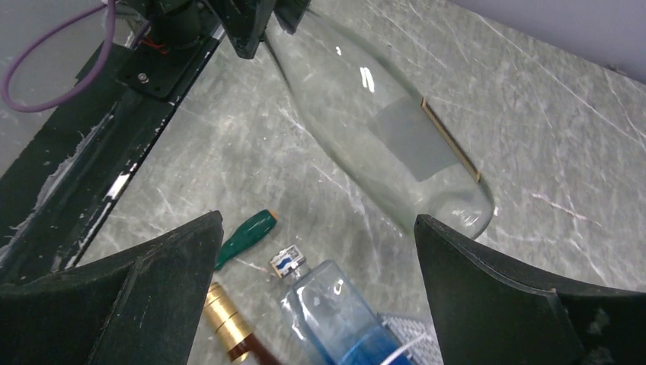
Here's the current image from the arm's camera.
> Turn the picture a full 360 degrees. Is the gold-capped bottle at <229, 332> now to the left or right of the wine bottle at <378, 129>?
Left
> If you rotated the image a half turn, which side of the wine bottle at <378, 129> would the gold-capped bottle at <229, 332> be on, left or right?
Right
